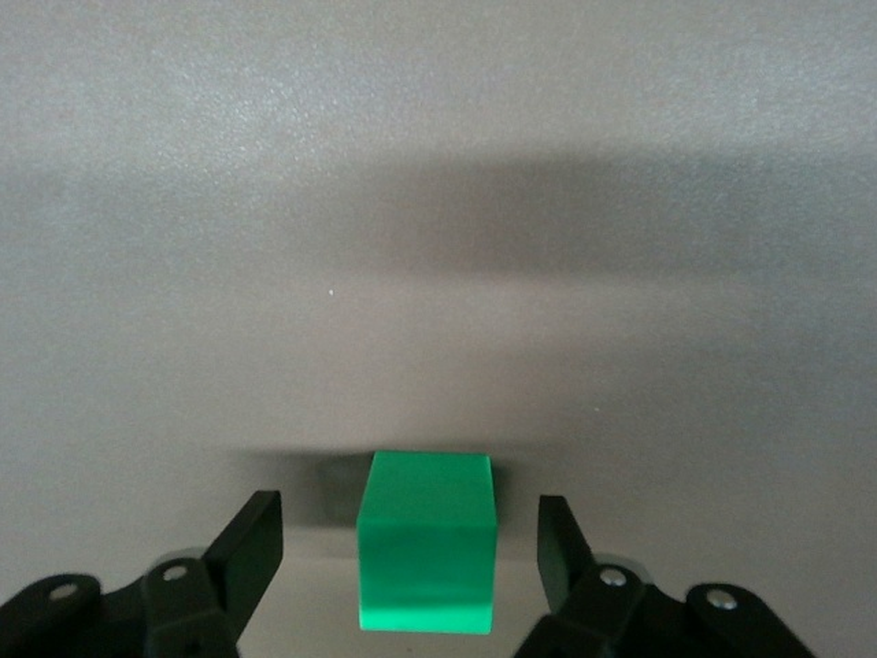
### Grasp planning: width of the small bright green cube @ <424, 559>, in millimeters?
34 millimeters.

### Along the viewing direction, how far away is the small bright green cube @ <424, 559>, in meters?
0.128 meters.

